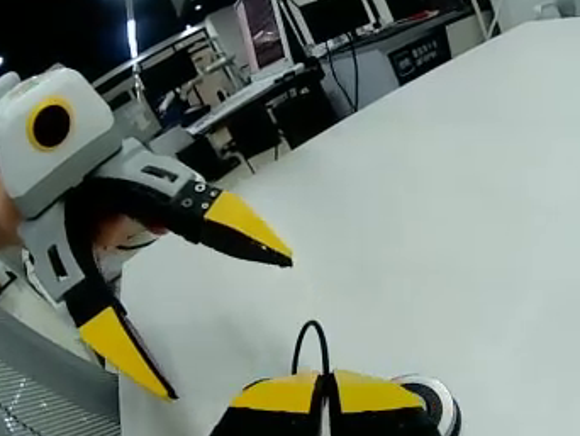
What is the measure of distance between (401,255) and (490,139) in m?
0.18

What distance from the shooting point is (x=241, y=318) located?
0.27m

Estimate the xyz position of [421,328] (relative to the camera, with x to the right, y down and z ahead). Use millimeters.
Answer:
(72, 62, 182)

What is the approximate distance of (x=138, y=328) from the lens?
1.083ft

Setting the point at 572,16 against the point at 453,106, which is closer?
the point at 453,106

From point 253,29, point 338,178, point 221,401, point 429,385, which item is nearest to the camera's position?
point 429,385

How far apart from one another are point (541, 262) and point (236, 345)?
209 mm

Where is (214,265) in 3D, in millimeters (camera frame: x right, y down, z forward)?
(-80, 50, 372)

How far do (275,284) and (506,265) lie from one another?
6.95 inches

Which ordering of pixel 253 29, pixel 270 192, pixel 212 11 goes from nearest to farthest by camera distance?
1. pixel 270 192
2. pixel 253 29
3. pixel 212 11

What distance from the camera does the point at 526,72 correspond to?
432 millimetres

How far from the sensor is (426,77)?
0.64 meters

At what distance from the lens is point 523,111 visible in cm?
33.4

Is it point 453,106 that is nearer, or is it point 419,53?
point 453,106

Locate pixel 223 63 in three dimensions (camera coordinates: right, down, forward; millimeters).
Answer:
(-782, -1744, 3772)

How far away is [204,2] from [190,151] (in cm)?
267.7

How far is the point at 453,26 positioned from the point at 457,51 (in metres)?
0.18

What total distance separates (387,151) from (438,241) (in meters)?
0.20

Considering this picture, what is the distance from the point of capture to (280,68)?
28.14 inches

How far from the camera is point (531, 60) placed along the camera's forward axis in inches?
18.21

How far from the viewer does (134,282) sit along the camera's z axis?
0.44 metres

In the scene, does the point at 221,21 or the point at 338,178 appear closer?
the point at 338,178

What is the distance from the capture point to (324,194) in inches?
15.57
